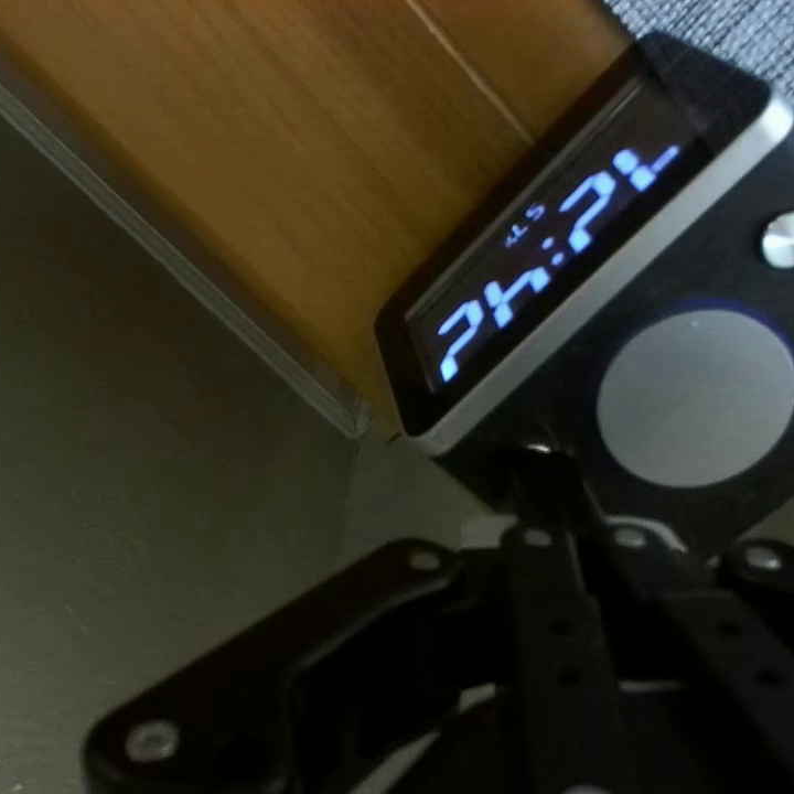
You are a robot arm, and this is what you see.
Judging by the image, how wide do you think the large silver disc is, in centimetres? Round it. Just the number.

4

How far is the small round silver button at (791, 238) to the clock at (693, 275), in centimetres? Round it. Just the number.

2

